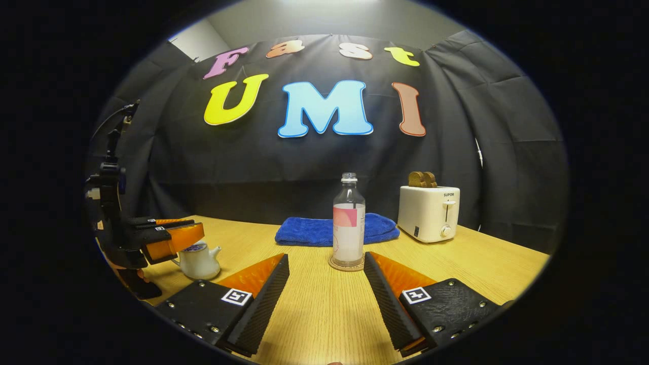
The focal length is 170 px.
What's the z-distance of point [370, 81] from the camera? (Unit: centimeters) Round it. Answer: Roughly 57 centimeters.
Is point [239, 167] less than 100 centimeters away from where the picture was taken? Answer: Yes.
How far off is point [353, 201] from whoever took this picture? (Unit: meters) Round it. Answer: Roughly 0.27 meters.
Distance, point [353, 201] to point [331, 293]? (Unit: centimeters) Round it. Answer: Roughly 18 centimeters.
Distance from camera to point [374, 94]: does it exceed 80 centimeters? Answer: No.
